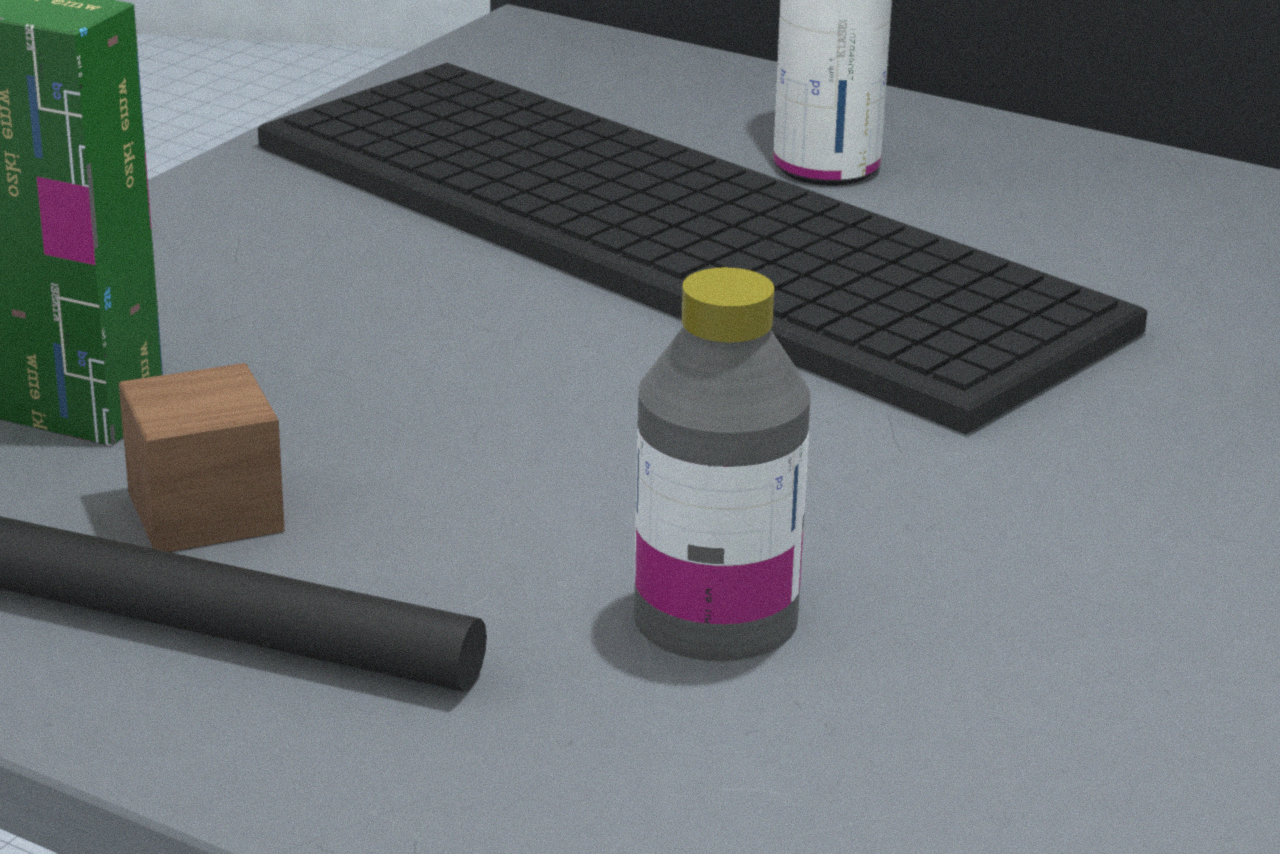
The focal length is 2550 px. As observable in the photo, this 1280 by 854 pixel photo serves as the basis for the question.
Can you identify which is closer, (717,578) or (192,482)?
(717,578)

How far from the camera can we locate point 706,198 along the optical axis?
1185 millimetres

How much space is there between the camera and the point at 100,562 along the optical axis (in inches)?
34.48

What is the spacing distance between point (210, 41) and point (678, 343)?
113.15 inches

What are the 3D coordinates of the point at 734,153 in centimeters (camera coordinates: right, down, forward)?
(4.7, -13.7, 128.0)

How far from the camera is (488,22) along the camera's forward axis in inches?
57.06

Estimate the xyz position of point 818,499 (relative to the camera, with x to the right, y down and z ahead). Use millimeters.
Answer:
(68, 28, 971)

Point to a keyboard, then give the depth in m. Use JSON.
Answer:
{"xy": [709, 211], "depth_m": 1.175}

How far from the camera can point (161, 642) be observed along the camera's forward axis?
2.870 feet

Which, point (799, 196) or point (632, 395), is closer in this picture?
point (632, 395)

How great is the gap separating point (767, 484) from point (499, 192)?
15.07 inches

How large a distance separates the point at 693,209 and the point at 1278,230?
279 millimetres

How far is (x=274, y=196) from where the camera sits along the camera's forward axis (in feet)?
4.01

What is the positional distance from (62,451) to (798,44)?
41.9 cm

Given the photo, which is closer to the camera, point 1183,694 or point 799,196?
point 1183,694

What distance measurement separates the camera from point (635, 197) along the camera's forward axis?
46.63 inches

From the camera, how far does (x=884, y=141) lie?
1.30m

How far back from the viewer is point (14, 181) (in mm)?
959
